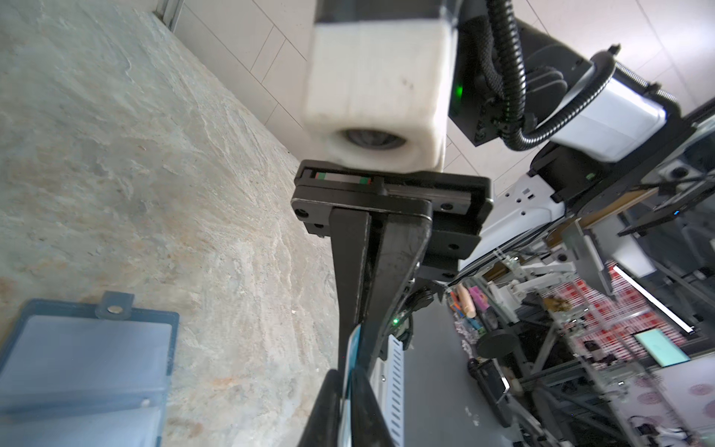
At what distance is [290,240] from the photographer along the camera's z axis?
0.462m

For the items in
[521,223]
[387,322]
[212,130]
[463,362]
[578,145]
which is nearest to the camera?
[387,322]

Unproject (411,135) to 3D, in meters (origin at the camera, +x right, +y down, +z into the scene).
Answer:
(0.015, -0.022, 0.058)

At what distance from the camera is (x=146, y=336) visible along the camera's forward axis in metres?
0.230

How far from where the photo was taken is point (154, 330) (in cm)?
23.7

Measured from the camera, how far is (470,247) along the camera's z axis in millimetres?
139

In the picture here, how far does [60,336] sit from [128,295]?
0.050 m

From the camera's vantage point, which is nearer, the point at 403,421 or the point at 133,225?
the point at 133,225

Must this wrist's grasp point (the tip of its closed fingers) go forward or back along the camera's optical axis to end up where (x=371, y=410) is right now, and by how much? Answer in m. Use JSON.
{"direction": "back", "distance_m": 0.025}

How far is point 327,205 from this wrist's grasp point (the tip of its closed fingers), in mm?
73

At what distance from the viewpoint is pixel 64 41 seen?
0.365 meters

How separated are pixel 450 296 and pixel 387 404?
53.2cm

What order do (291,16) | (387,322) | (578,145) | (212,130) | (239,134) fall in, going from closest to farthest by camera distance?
(387,322) < (578,145) < (212,130) < (239,134) < (291,16)

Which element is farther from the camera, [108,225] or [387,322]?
[108,225]

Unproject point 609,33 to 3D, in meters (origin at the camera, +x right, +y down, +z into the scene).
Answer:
(0.535, -0.387, 0.507)

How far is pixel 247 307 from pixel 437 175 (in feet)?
0.953

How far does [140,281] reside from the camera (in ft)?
0.852

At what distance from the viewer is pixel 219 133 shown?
1.628 ft

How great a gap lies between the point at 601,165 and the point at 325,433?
1.230 ft

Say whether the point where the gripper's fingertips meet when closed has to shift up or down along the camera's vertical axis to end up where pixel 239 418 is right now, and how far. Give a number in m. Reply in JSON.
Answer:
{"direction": "down", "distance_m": 0.120}

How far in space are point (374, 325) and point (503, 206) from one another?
1.111 ft

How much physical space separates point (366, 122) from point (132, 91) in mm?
527

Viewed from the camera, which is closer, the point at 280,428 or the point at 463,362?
the point at 280,428

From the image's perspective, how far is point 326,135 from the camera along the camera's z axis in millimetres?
61

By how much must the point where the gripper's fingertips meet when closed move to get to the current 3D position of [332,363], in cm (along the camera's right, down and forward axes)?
(-1.7, 12.3, 27.6)

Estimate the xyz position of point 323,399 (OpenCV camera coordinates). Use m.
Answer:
(-0.006, 0.045, 0.075)

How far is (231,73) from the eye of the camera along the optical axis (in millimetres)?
663
